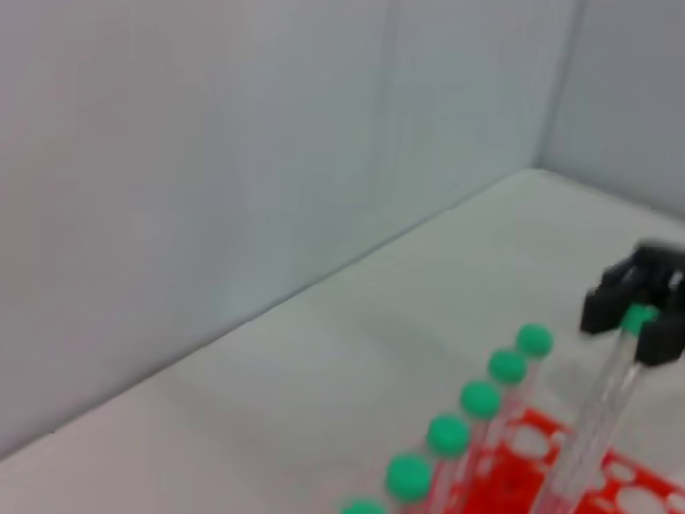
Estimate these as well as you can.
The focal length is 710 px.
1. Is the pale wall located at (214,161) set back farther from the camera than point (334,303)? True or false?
false
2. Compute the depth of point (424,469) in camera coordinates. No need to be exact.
around 32 cm
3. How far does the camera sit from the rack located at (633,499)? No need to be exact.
around 42 cm
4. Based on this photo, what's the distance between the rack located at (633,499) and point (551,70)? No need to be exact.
around 56 cm
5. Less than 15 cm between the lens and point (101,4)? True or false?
false
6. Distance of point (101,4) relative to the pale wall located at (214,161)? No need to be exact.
around 13 cm
